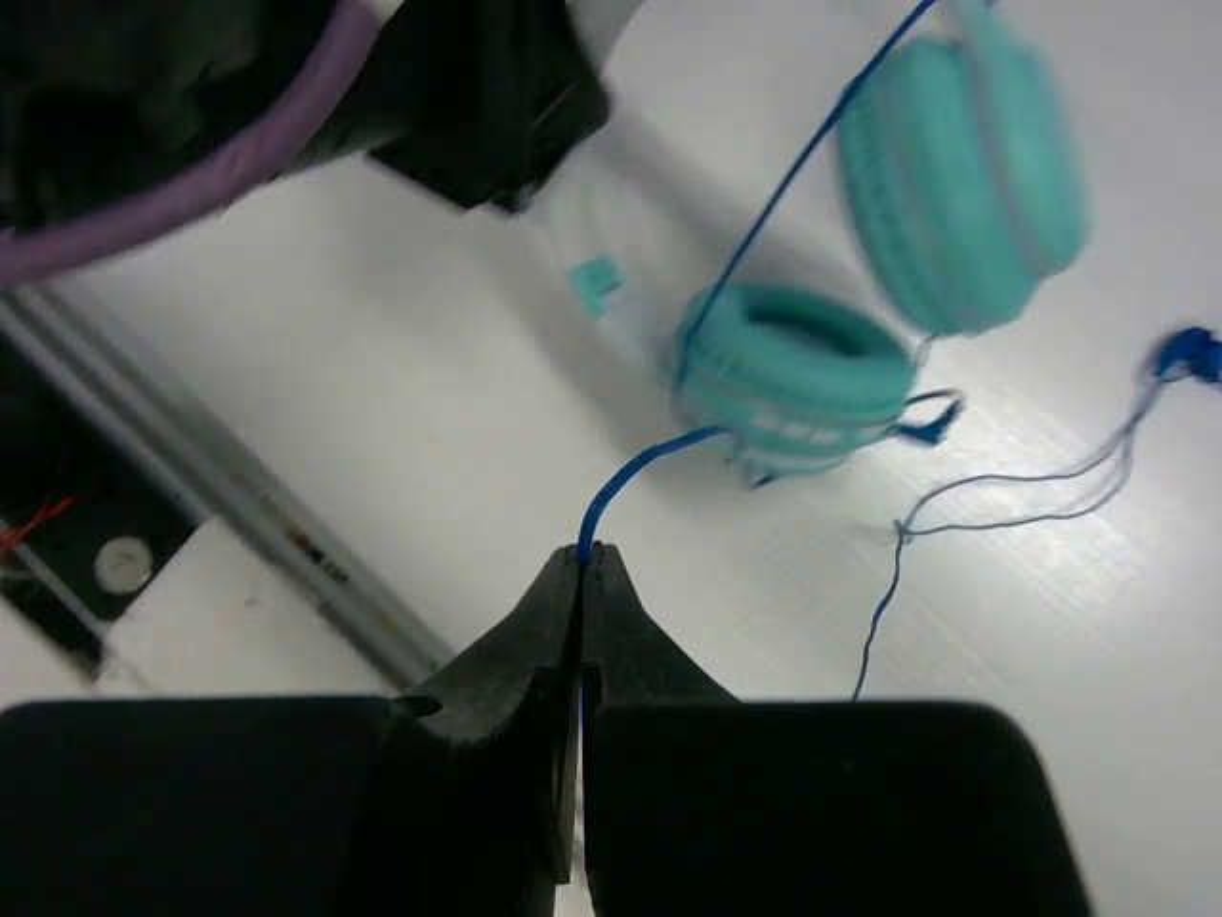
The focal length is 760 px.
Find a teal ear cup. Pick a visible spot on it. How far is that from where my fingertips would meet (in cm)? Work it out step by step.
Where the fingertips would meet: pixel (588, 561), depth: about 14.9 cm
Teal ear cup: pixel (957, 148), depth: about 19.9 cm
Ahead = object depth - fingertip depth = 19.9 - 14.9 = 5.0 cm
Right of the fingertips: about 9.7 cm
Down from the fingertips: about -10.3 cm
Distance = sqrt(ahead^2 + right^2 + down^2) = sqrt(5.0^2 + 9.7^2 + (-10.3)^2) = 15.0 cm
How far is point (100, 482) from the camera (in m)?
0.400
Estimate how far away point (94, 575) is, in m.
0.397
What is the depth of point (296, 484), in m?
0.390
